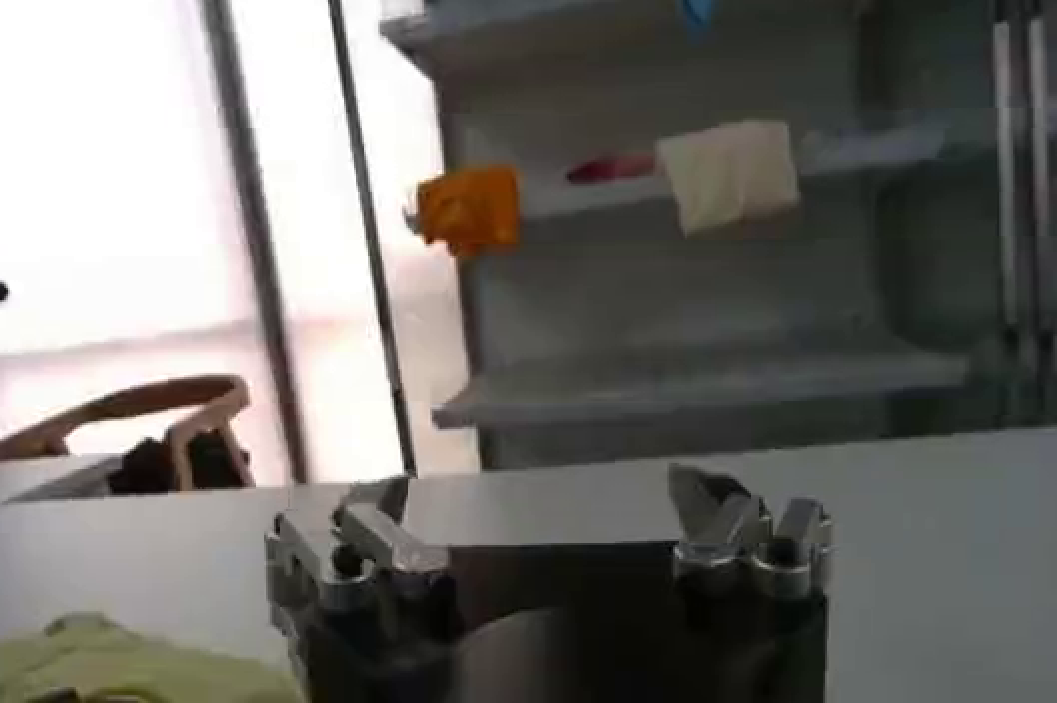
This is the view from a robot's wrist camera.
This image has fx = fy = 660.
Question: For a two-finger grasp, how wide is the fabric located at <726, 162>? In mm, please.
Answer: 188 millimetres

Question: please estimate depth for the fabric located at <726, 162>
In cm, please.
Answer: 106 centimetres

